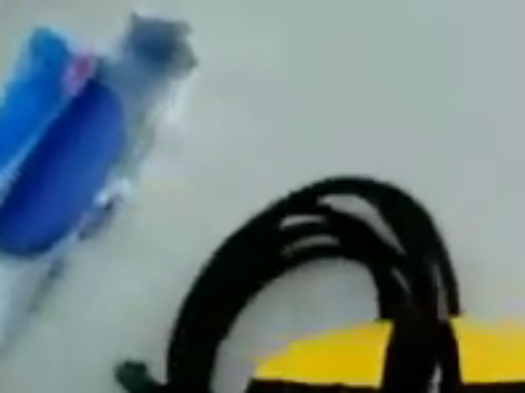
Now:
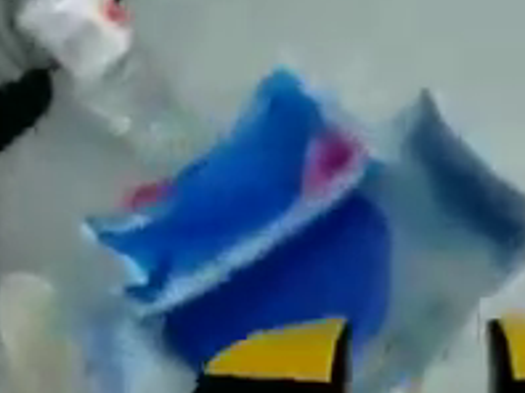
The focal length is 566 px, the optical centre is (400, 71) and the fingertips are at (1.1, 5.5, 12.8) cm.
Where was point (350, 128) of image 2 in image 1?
[88, 50]
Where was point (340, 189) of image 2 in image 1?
[81, 84]
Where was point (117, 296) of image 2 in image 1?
out of view
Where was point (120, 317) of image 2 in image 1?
out of view
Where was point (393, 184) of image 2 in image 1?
[116, 70]
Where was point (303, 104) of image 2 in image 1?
[56, 45]
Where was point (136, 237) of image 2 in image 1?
out of view
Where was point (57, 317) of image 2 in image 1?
out of view
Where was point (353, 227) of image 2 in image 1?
[93, 103]
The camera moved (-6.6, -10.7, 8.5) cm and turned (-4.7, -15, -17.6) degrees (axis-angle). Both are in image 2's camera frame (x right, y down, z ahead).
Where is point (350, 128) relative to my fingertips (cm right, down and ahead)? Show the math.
Same point in image 1: (88, 50)
Lens distortion: too large to triangulate
Depth ~ 24.9 cm
Right of the camera = (x - centre x) * depth / focal length = (350 - 400) * 24.9 / 566 = -2.2 cm
Down from the camera = (y - centre y) * depth / focal length = (128 - 71) * 24.9 / 566 = 2.5 cm
From the fingertips = (right, down, depth) - fingertips = (-2.2, 2.5, 24.9) - (1.1, 5.5, 12.8) = (-3.3, -3.0, 12.1) cm
Is that point where the fingertips would close? no
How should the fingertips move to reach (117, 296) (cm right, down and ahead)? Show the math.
Same point in image 1: out of view, so can't triangulate
Depth ~ 23.1 cm
Right of the camera ~ -13.5 cm
Down from the camera ~ 10.7 cm
From the fingertips = (right, down, depth) - fingertips = (-13.5, 10.7, 23.1) - (1.1, 5.5, 12.8) = (-14.6, 5.2, 10.3) cm
Is that point where the fingertips would close? no
